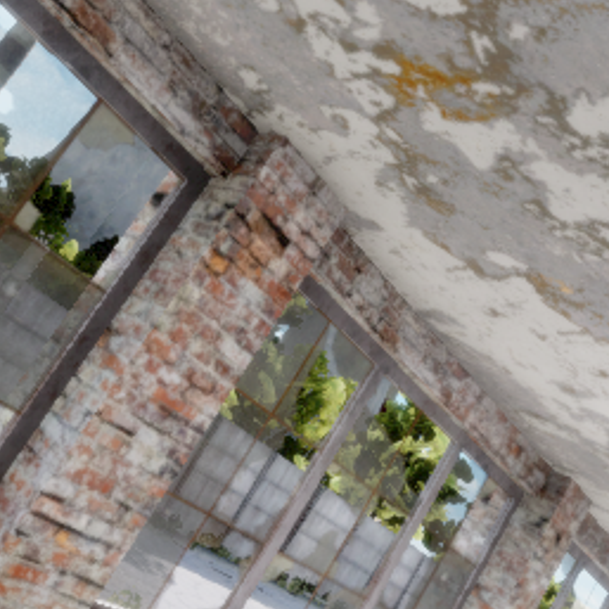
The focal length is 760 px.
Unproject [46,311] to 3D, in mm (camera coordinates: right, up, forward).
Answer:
(-6493, -199, 18920)

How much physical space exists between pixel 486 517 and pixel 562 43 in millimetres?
5552

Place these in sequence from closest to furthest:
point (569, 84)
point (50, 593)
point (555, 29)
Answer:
point (555, 29) < point (569, 84) < point (50, 593)

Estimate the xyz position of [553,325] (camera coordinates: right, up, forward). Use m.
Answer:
(1.24, -0.11, 3.81)

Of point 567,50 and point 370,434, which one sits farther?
point 370,434

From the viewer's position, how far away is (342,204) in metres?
3.97

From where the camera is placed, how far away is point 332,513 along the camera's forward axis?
28.1 metres

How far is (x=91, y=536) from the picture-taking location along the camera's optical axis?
3.43 metres

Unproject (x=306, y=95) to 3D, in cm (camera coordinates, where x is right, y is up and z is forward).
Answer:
(1, 86, 314)

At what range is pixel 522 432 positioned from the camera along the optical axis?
617 centimetres

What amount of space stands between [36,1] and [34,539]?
2.23m

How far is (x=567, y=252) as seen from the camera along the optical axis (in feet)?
10.0

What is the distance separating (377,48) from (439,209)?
3.27 ft

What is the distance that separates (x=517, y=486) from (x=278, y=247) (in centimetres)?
400

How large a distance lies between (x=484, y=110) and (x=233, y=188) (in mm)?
1443

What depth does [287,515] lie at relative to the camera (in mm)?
4753

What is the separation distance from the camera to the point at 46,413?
348 centimetres

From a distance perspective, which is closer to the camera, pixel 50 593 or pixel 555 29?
pixel 555 29

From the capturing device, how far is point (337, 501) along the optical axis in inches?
1105

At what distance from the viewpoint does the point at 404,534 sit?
5.70 meters

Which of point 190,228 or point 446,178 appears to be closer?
point 446,178

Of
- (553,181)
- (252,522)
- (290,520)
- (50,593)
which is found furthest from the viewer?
(252,522)

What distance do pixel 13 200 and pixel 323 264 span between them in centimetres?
2027
